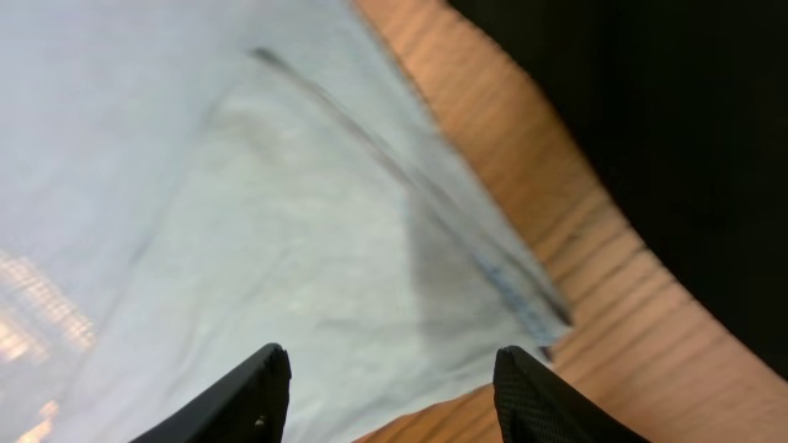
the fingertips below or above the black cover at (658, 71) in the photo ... Below.
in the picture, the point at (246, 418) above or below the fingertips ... Below.
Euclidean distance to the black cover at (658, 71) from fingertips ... 131 mm.
